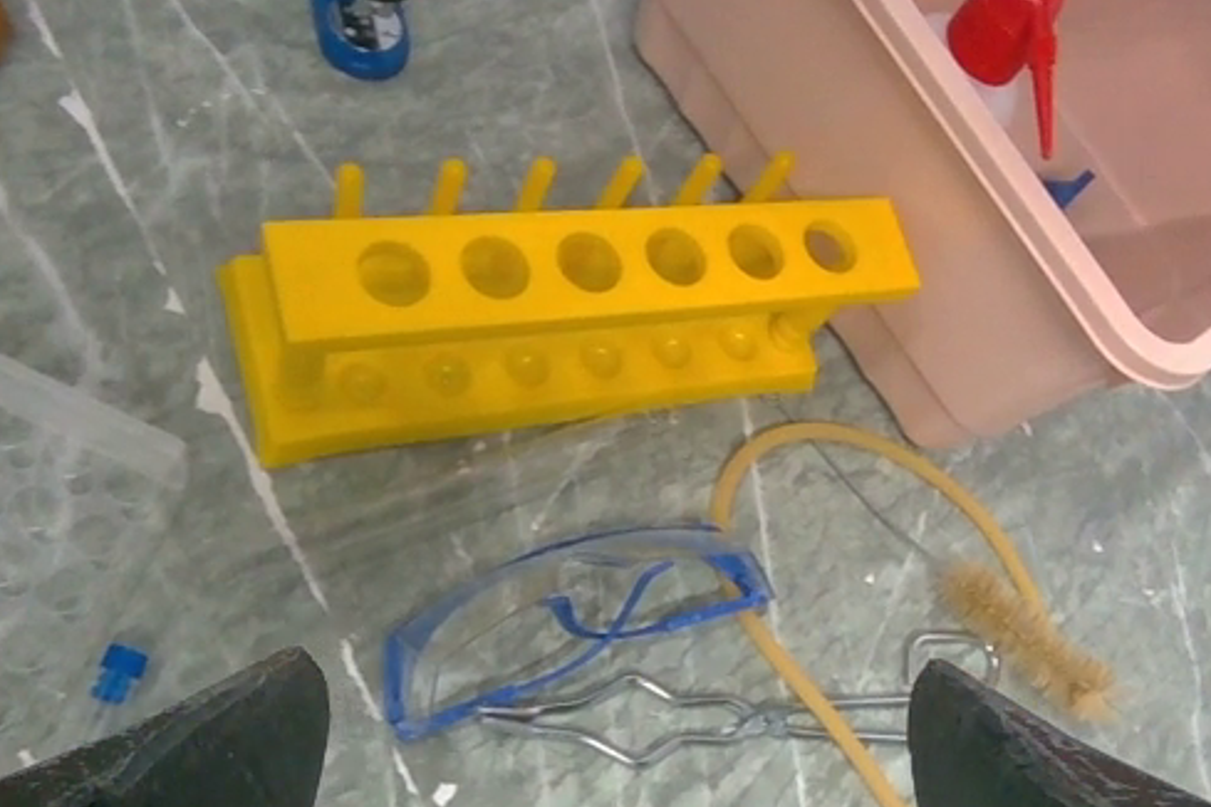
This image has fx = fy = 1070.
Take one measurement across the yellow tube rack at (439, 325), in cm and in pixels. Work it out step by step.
Real span: about 24.5 cm
Opposite edges: (230, 327), (899, 230)
Span in pixels = sqrt((899 - 230)^2 + (327 - 230)^2) = 676 px
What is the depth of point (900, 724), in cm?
44.7
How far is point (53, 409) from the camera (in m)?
0.33
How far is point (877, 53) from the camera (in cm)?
37.2
